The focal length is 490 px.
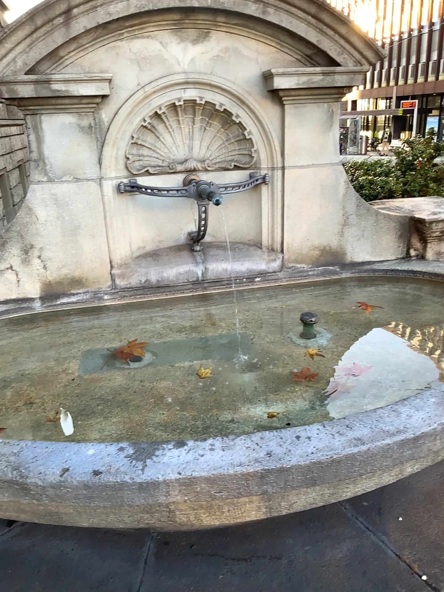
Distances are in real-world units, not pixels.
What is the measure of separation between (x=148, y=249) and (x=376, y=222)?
1261mm

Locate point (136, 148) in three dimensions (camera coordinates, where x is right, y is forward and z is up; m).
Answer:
(-0.41, 2.41, 0.69)

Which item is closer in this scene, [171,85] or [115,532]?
[115,532]

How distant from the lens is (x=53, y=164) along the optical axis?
2252 millimetres

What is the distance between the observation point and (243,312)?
8.90 feet

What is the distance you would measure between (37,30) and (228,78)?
33.7 inches

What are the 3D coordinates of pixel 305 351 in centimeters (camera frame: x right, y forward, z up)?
(34, 196, -25)

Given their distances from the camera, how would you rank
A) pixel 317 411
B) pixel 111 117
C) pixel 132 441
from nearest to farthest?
1. pixel 132 441
2. pixel 317 411
3. pixel 111 117

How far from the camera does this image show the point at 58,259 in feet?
7.84

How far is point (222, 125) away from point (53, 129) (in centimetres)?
81

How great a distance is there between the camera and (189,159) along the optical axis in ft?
8.25

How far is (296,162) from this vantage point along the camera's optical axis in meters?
2.50

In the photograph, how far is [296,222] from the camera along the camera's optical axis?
2613 millimetres

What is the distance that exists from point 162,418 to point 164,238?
1.28 meters

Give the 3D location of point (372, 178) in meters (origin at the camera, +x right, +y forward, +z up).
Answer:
(1.20, 3.89, 0.88)

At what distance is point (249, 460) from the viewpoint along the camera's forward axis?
1.25 metres

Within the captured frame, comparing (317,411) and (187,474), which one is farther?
(317,411)

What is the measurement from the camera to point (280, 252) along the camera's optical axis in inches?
105

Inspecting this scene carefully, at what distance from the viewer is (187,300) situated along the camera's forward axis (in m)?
2.64

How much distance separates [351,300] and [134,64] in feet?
5.55

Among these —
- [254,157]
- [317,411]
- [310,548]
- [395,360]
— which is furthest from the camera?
[254,157]

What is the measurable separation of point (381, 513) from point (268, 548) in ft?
1.68
